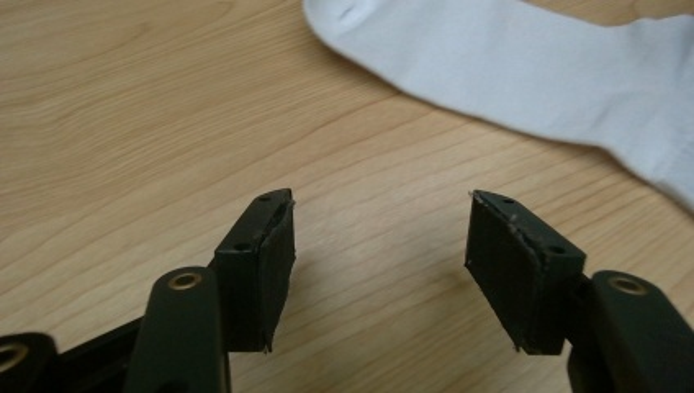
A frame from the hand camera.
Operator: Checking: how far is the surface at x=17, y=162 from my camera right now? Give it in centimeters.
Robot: 13.4 cm.
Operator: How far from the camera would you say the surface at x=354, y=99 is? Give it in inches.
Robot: Somewhere near 5.8 in.
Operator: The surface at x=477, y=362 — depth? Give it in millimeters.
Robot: It's 99 mm away.
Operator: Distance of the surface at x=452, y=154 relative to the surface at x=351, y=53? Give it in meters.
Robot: Around 0.059 m.
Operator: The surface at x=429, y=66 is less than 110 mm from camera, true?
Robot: No
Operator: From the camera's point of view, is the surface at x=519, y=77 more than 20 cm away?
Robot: No
